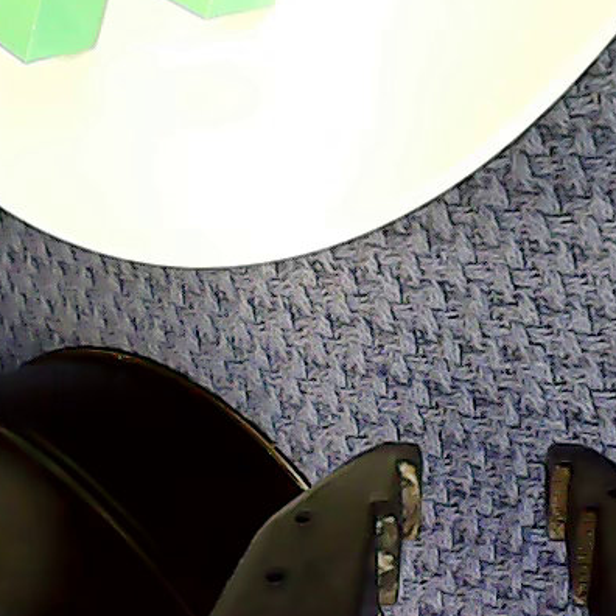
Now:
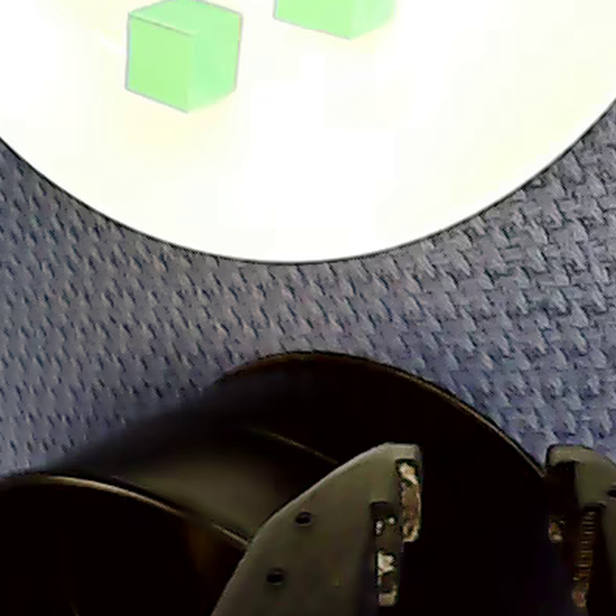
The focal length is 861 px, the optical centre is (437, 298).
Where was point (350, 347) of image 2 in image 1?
[171, 360]
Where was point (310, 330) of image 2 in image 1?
[133, 330]
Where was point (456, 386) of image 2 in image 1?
[275, 433]
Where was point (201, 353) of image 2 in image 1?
[23, 324]
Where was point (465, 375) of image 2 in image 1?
[287, 424]
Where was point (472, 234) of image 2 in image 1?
[319, 269]
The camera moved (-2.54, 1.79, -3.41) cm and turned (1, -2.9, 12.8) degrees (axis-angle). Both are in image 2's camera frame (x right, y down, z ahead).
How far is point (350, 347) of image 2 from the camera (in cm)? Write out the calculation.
Same point in image 1: (171, 360)
Lens distortion: too large to triangulate
Depth by eye ≈ 23.8 cm
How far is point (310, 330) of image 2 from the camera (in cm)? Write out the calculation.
Same point in image 1: (133, 330)
Lens distortion: too large to triangulate
Depth by eye ≈ 23.7 cm
